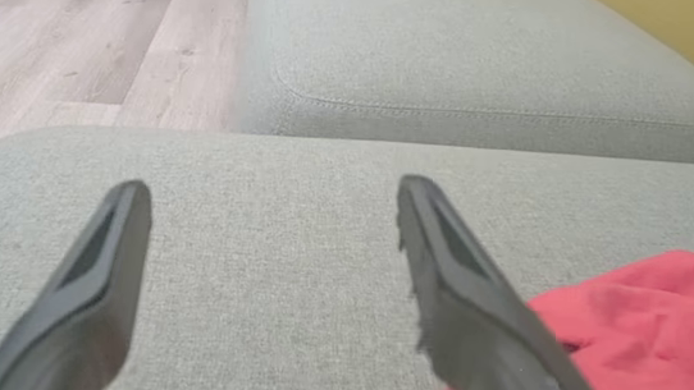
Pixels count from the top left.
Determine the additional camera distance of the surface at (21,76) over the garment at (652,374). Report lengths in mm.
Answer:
1133
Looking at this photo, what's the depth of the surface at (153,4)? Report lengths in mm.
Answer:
1853
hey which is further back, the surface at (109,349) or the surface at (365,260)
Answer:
surface at (365,260)
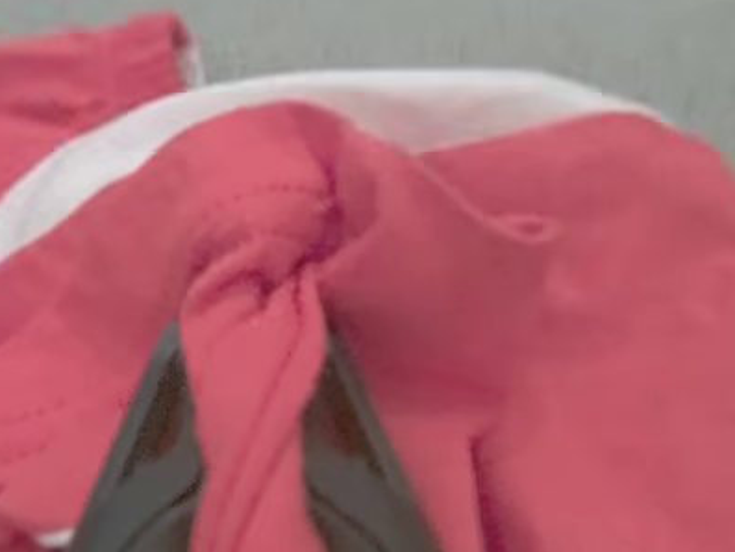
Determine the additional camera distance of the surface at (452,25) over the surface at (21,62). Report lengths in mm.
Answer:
72
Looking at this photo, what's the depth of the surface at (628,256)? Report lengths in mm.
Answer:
127
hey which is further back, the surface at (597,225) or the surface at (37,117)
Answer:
surface at (37,117)
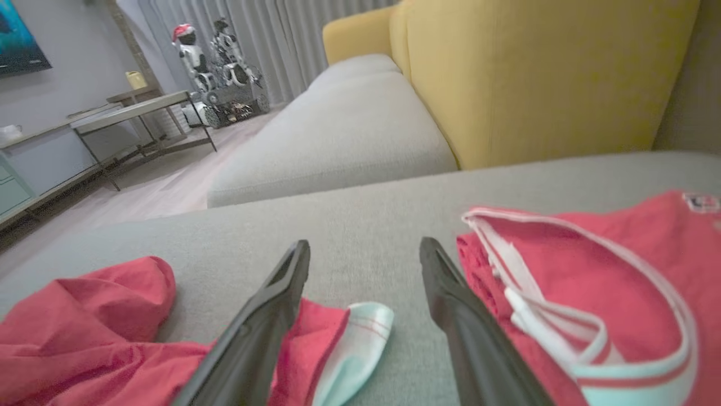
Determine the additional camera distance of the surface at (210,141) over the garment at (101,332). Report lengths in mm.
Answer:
2004
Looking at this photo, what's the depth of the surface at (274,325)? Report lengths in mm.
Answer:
76
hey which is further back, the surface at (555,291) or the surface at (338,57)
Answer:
surface at (338,57)
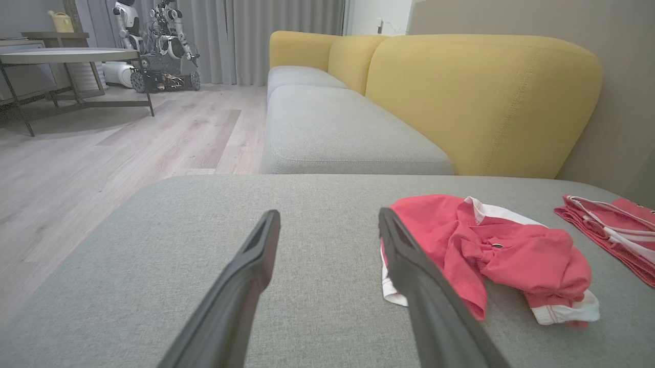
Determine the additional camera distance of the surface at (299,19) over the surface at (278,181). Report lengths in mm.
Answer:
2717
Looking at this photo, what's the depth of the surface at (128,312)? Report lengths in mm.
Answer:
229
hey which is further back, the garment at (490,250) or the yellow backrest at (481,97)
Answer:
yellow backrest
